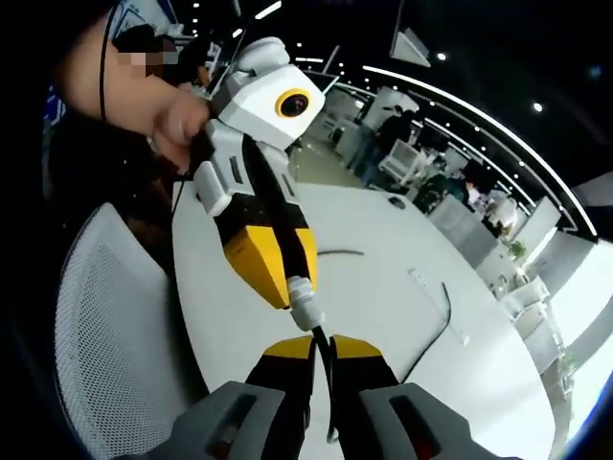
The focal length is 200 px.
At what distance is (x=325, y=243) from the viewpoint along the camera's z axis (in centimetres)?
50.7

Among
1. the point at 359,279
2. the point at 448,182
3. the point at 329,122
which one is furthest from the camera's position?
the point at 329,122

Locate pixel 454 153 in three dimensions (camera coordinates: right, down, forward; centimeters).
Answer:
(291.8, -175.7, 327.2)

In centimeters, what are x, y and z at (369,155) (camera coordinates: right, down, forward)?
(87.9, -134.2, 307.3)

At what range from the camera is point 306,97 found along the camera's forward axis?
0.134m

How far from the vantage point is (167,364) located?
0.176 meters

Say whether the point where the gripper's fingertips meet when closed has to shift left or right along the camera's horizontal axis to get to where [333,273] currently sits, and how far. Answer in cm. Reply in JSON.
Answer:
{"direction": "right", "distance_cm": 3.6}

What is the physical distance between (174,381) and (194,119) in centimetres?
30.3

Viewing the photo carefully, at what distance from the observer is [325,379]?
257 mm

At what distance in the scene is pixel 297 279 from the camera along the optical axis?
126 millimetres

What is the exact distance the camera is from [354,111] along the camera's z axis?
12.598 ft

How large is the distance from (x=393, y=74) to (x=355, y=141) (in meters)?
2.179

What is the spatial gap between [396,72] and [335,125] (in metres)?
2.053

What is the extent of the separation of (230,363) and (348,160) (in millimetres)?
3871

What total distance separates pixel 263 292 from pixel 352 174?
365.4 cm

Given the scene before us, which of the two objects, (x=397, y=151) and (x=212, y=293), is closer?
(x=212, y=293)

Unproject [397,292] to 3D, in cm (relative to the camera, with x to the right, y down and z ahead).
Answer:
(20.7, 14.2, 47.5)

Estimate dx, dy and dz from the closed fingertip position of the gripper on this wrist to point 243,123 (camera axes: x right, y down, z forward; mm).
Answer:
(-58, -148, 3)

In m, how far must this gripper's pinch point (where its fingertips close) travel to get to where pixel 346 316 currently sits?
0.262

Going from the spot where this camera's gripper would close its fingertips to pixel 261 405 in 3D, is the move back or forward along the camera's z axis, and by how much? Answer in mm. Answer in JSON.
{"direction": "back", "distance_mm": 81}

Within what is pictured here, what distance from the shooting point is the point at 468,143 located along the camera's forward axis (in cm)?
338.4

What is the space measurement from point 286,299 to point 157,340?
0.243 m

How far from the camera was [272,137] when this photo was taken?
6.16 inches

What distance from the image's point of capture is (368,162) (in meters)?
3.097

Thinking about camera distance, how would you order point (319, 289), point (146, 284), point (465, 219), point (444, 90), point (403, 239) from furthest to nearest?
1. point (444, 90)
2. point (465, 219)
3. point (403, 239)
4. point (319, 289)
5. point (146, 284)

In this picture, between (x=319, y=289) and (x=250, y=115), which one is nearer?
(x=250, y=115)

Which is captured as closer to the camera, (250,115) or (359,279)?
(250,115)
